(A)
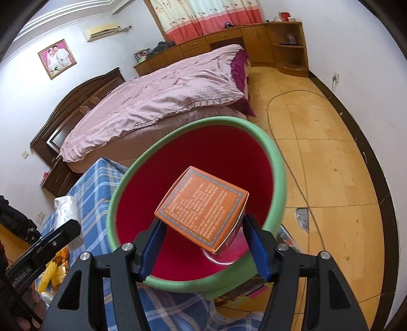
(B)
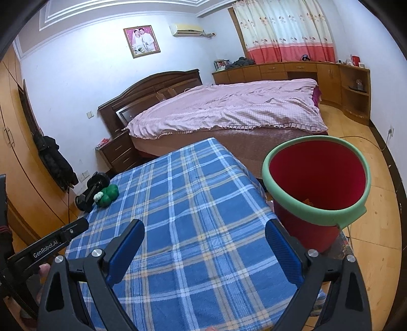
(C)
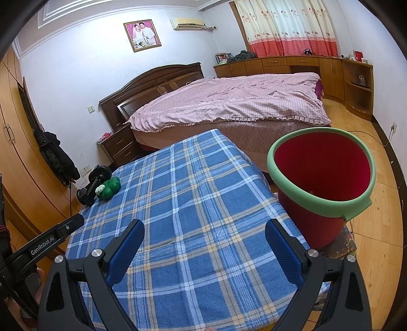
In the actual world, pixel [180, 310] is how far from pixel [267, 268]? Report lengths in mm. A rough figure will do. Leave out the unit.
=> 127
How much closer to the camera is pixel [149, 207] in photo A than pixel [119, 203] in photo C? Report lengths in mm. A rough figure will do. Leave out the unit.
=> 103
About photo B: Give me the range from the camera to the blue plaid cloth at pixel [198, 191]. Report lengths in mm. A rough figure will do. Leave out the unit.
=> 343
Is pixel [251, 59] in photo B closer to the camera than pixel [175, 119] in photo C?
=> no
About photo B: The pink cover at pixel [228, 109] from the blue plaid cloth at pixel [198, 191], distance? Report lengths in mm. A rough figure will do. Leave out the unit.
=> 812
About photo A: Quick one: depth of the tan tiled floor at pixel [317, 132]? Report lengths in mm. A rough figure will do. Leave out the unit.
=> 861
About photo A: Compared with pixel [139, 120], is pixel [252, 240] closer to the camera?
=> yes
